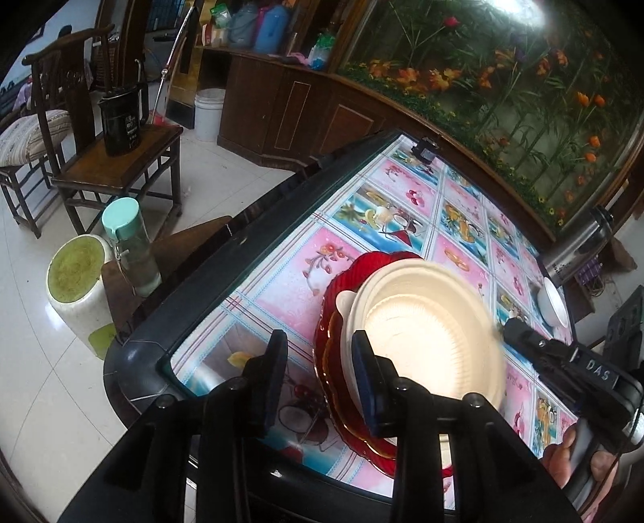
The scene depth at the spot at (479, 102) is 86.5 cm.
Along the camera's viewing axis, the spot at (309, 312) is 21.1 cm out.
The camera is separated from the spot at (273, 375) by 8.7 cm.
The picture puts the spot at (331, 462) at a depth of 14.3 cm.
The distance from the camera to the spot at (434, 169) comes out to 55.0 cm.
From the camera's viewpoint, the farther of the spot at (128, 359) and the spot at (359, 66) is the spot at (359, 66).
The segment joining the spot at (434, 169) and the spot at (309, 312) has a length of 54.6 cm.
